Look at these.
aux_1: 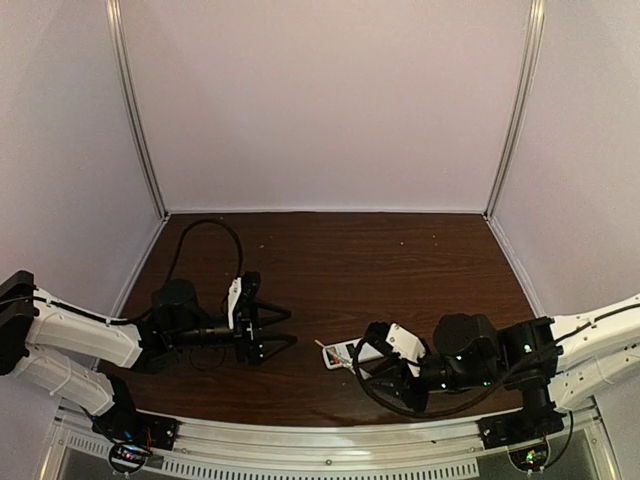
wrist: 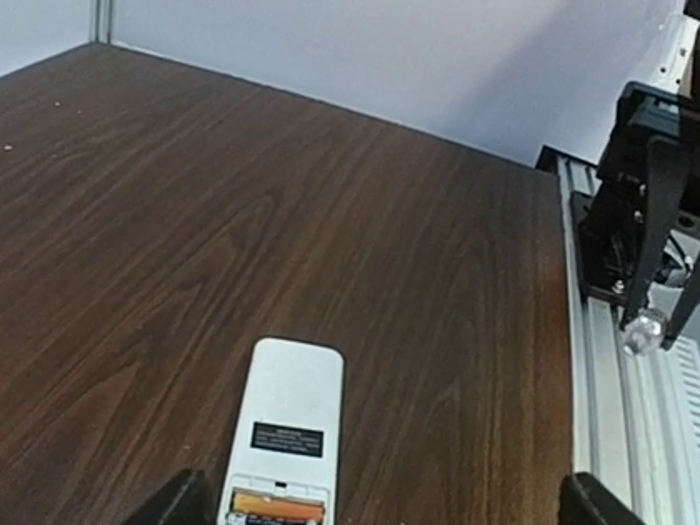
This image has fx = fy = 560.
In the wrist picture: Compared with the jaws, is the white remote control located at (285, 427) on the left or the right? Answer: I'm going with left.
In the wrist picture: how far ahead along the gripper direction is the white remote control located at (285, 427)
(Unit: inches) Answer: Something like 5.6 inches.
